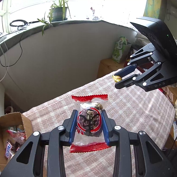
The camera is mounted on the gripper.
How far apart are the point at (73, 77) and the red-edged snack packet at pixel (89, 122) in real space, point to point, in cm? 75.8 cm
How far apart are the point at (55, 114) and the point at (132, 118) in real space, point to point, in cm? 25.0 cm
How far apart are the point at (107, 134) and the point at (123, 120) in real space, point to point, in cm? 19.8 cm
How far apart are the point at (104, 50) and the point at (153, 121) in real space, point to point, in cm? 78.7 cm
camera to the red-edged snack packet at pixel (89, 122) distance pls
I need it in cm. 9.7 cm
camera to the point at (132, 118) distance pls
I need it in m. 0.243 m
